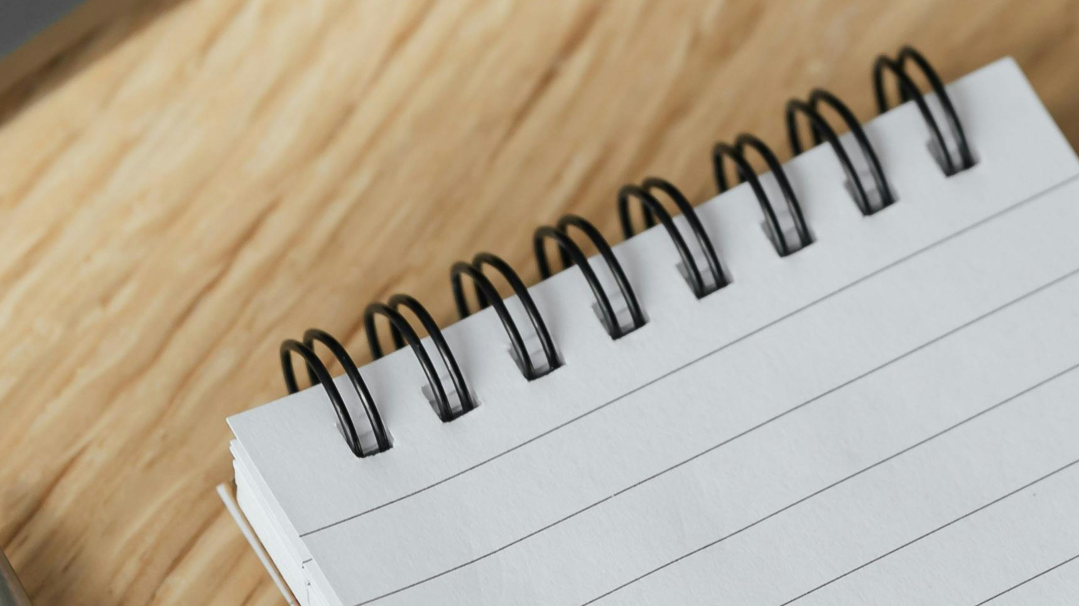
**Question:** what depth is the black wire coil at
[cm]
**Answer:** 39.8

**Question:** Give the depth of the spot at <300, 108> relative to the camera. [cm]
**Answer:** 41.9

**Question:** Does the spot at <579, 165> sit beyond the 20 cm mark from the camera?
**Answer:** yes

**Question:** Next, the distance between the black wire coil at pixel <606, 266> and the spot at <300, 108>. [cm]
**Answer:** 3.9

